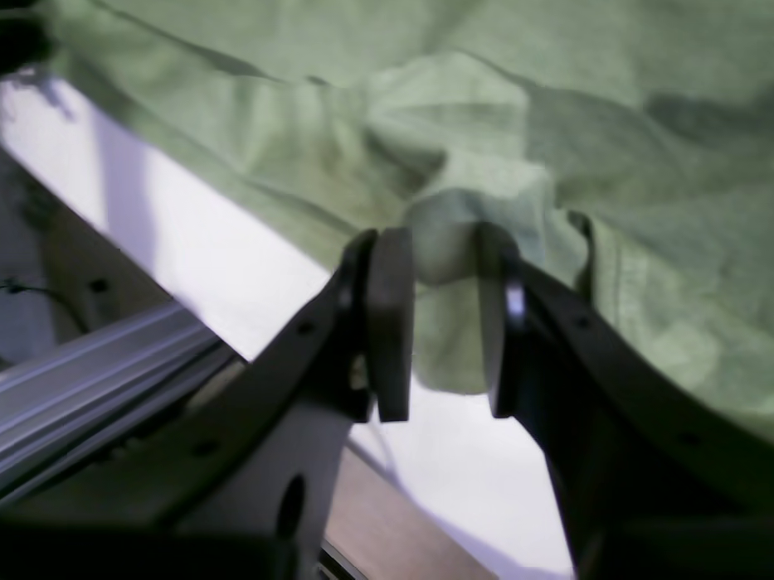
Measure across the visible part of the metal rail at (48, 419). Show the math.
True size ≈ 8.0 cm
Opposite edges: (14, 366), (75, 462)
Size in pixels = √((75 - 14)² + (462 - 366)²) = 114 px
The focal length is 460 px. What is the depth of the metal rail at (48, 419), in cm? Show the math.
Depth = focal length · true size / size in pixels = 460 · 8.0 / 114 = 32.3 cm
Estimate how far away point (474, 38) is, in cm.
14.5
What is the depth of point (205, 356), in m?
0.395
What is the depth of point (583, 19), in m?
0.130
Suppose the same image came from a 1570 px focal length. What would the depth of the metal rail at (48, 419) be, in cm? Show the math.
Depth = focal length · true size / size in pixels = 1570 · 8.0 / 114 = 110.2 cm
